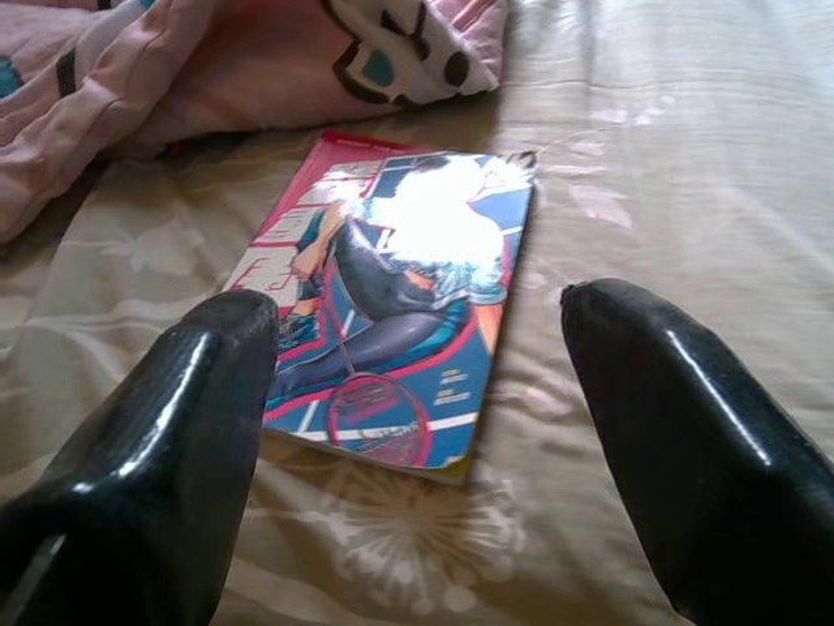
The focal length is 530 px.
Operator: Not the length, the width: how wide is the comic book?
A) 0.147 m B) 0.293 m C) 0.584 m
Robot: A
Operator: distance from camera to the comic book?
A) 1.153 m B) 0.147 m C) 0.292 m D) 0.580 m
Robot: C
